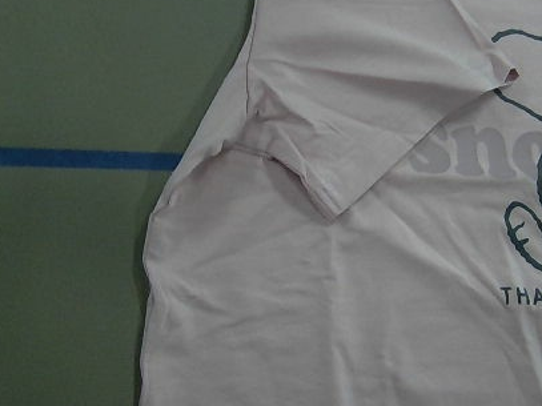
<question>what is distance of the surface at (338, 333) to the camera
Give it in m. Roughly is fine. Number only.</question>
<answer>0.33</answer>
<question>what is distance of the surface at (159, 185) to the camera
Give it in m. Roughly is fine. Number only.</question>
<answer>0.33</answer>
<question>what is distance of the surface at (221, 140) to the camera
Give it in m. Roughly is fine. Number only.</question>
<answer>0.34</answer>
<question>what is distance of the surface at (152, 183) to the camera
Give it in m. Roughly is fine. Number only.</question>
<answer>0.33</answer>
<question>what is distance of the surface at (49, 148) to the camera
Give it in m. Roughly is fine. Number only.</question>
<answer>0.33</answer>
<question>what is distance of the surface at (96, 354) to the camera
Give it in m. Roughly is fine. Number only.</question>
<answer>0.31</answer>
